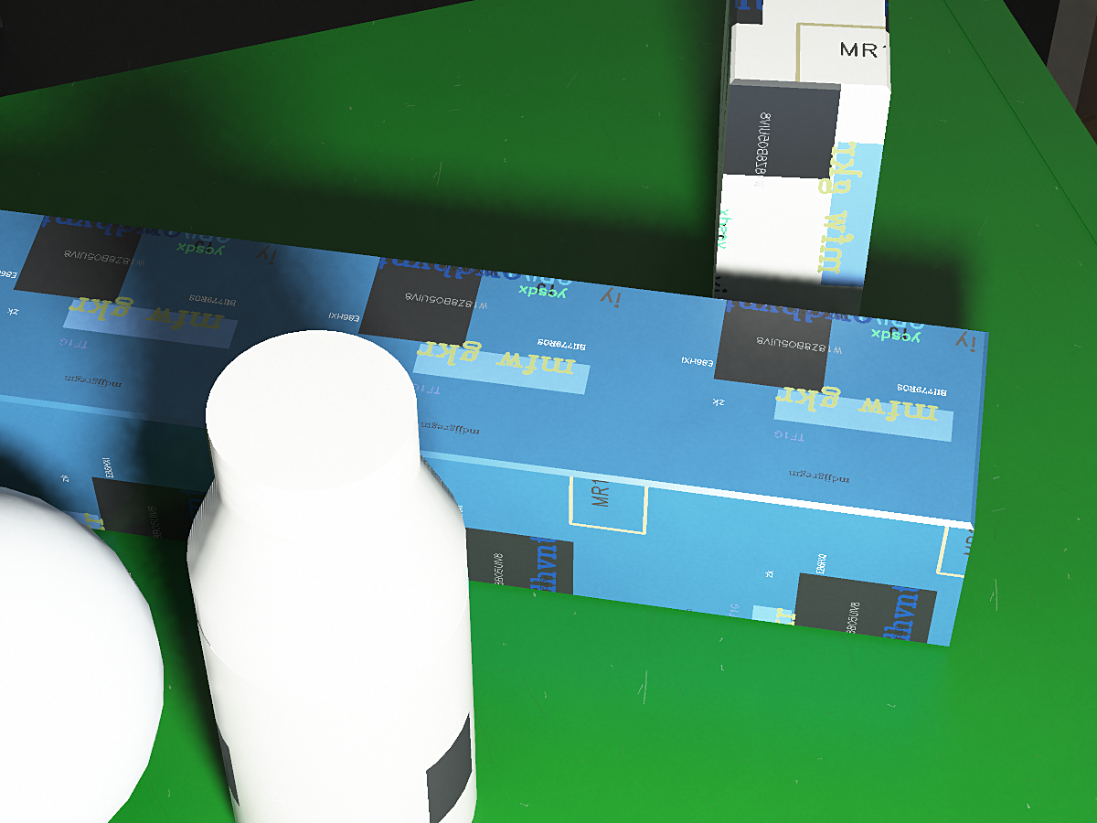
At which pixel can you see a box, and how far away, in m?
(800,150), 0.459 m

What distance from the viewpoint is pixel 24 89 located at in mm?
2636

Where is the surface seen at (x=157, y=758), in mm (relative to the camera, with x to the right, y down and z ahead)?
(-69, 61, 438)

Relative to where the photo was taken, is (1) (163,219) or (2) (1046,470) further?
(1) (163,219)

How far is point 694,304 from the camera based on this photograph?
0.458m

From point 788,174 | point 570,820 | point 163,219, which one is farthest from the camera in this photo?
point 163,219

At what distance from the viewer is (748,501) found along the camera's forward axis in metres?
0.430

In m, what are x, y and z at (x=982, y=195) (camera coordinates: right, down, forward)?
(0.092, -0.046, 0.528)

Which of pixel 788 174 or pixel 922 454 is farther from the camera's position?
pixel 788 174

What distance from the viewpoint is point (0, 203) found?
1.728 feet

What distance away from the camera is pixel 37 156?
0.536 meters

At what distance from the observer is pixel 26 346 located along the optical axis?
45.2 centimetres

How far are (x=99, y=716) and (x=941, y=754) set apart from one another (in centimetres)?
14.9

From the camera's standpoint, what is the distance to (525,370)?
0.448 metres

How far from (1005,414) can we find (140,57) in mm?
2275

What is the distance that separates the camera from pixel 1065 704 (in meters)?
0.446

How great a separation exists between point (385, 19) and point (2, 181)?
3.74 inches

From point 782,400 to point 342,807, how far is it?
110 millimetres
